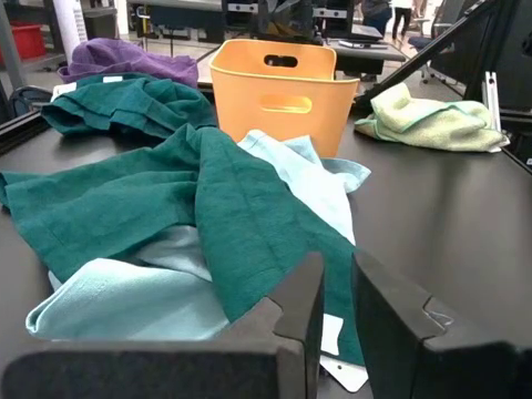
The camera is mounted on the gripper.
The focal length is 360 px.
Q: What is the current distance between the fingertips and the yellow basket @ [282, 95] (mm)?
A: 344
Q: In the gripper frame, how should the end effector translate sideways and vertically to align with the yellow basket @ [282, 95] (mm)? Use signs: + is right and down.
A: -39, -30
